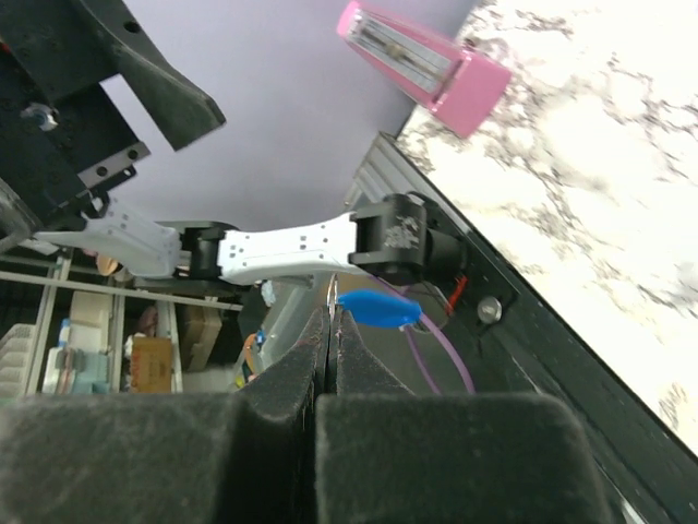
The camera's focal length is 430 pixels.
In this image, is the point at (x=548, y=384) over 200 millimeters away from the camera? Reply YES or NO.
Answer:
YES
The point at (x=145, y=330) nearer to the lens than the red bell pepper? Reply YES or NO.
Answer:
This photo doesn't show any red bell pepper.
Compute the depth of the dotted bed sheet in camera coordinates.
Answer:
I'd need a view that shows the dotted bed sheet, and this one doesn't.
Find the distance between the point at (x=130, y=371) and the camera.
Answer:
approximately 2115 millimeters
